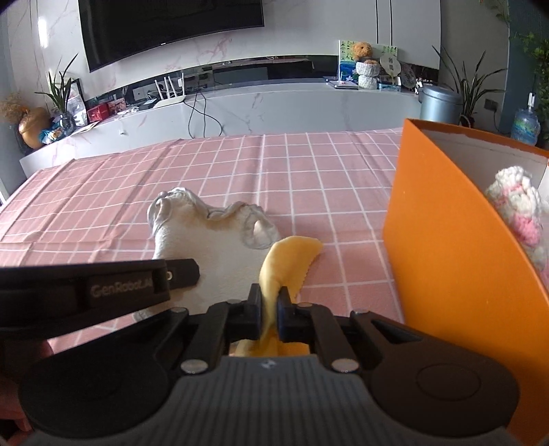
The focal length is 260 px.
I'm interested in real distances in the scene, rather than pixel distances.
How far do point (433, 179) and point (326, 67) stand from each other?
1.61 metres

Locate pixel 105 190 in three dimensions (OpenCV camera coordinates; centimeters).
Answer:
(-27.9, -6.9, 36.7)

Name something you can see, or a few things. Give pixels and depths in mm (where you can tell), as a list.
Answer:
- grey bin (437, 103): 1026 mm
- yellow cloth (288, 257)
- white marble TV bench (275, 106): 1315 mm
- orange box (446, 247): 116 mm

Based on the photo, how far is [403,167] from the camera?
0.563 ft

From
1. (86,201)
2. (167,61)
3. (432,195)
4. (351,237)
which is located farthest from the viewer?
(167,61)

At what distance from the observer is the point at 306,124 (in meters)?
1.38

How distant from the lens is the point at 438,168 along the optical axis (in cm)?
12.0

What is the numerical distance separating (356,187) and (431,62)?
1.74 m

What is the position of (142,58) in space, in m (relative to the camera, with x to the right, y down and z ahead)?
(-0.859, -1.162, 1.282)

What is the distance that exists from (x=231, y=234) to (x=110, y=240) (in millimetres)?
175

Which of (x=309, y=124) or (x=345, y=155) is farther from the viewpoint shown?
(x=309, y=124)

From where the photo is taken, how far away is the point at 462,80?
3.670 ft

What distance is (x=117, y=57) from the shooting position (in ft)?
3.83

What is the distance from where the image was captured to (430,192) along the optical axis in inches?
5.24

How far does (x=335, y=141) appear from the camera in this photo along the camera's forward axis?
1.352 feet

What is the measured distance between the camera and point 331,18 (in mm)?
1125

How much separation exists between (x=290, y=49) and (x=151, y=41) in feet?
2.83

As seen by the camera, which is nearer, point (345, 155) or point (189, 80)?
point (345, 155)
